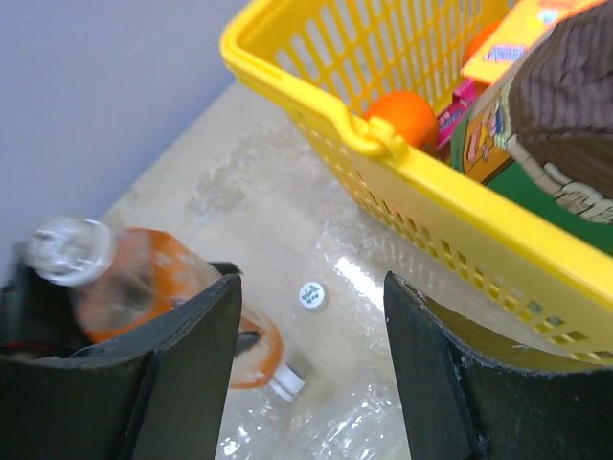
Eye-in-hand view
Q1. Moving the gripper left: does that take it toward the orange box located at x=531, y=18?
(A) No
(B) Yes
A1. A

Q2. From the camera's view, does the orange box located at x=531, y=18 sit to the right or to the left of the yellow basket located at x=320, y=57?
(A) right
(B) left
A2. A

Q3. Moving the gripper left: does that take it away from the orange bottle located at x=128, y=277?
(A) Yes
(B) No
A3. B

